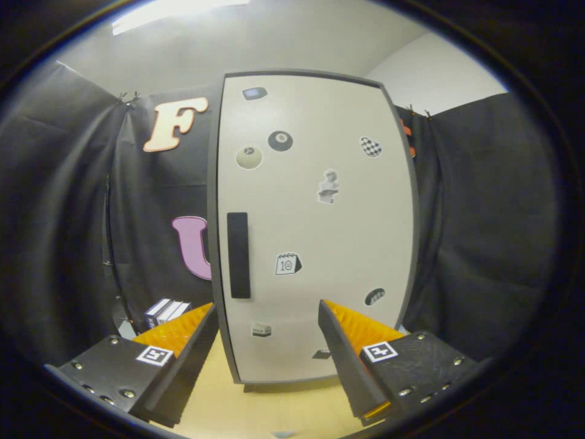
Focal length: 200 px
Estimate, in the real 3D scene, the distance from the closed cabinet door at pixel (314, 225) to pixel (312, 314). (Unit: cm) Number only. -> 17.6
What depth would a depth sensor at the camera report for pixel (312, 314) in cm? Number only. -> 31.0
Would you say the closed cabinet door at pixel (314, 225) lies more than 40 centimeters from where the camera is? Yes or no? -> No.
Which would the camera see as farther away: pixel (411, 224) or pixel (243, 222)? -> pixel (411, 224)
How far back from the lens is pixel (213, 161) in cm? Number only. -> 30.1
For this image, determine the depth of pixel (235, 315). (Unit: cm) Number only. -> 30.1
